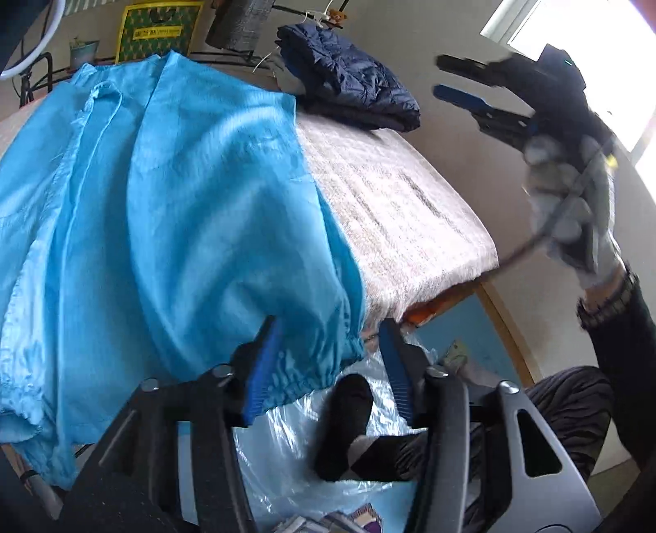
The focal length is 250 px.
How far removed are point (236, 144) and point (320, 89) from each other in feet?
0.73

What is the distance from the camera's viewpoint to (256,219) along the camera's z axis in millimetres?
189

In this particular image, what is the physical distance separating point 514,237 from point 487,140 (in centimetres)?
43.5

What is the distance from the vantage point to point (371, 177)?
1.193ft

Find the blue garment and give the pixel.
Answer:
[172, 213]

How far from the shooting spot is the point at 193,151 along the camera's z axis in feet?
0.76

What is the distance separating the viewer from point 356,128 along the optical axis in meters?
0.49

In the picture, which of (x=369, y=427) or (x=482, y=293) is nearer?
(x=369, y=427)

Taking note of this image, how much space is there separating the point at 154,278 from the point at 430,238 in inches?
12.83

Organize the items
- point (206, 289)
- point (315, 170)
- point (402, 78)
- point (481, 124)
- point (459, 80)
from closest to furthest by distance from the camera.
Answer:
point (206, 289)
point (481, 124)
point (315, 170)
point (459, 80)
point (402, 78)

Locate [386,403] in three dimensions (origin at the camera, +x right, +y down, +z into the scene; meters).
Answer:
(0.124, 0.314, 0.478)

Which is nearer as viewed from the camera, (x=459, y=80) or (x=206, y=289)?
(x=206, y=289)

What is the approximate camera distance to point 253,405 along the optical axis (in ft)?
0.22

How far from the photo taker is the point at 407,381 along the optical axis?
0.07 meters

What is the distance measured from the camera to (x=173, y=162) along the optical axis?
20.9cm

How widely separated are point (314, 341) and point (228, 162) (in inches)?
7.22

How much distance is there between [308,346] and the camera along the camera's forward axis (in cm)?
15.5

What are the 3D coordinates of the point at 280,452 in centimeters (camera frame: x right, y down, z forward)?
(-9.0, 35.3, 35.5)
